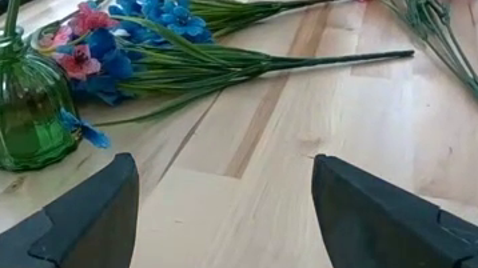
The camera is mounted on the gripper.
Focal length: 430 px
the green vase horizontal side vs hand ... left
remaining stroke from the gripper tips to the green vase (cm) ... 14.2
